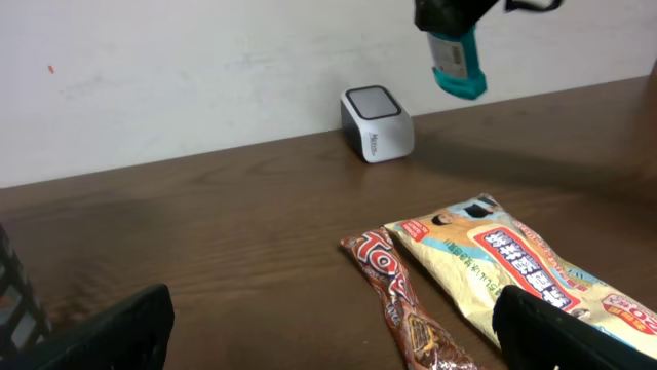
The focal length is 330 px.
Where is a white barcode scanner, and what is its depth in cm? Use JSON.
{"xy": [377, 122], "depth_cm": 49.7}
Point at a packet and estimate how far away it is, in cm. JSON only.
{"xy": [482, 253], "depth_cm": 28.3}
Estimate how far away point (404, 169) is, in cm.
50.2
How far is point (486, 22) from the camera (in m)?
0.63
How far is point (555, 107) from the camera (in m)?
0.68
